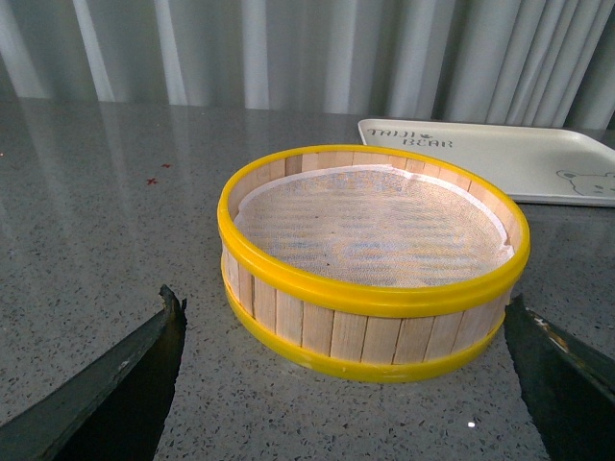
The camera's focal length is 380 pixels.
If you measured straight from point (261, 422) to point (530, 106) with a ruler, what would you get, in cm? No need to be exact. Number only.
76
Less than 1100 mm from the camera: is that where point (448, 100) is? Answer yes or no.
yes
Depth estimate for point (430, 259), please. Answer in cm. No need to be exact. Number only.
29
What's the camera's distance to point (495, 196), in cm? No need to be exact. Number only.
31
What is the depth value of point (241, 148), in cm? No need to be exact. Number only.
55
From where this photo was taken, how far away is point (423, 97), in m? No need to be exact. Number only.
0.72
